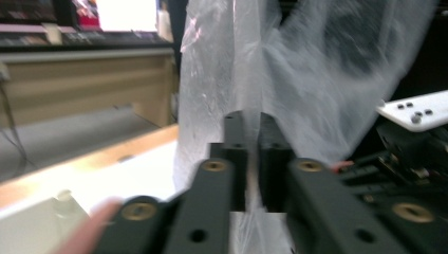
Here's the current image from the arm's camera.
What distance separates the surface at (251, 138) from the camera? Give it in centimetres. ~10 centimetres.
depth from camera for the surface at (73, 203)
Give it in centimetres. ~26 centimetres.
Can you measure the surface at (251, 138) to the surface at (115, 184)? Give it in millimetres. ~376 millimetres.
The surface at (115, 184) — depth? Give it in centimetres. ~40 centimetres.
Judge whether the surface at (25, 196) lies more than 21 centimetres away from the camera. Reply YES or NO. YES.
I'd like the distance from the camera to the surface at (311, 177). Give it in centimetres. ~7 centimetres.
